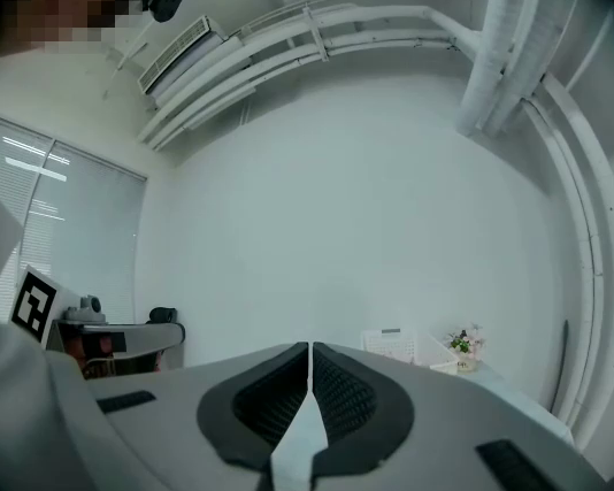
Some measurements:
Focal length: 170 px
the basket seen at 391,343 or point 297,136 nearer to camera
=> That's the basket seen at 391,343.
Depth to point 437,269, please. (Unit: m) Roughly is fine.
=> The depth is 0.70 metres.
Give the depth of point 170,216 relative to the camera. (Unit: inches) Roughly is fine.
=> About 61 inches from the camera.
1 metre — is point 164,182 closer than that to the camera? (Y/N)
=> N.
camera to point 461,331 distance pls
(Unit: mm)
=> 544 millimetres or so.
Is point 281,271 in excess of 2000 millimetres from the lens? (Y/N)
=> N.
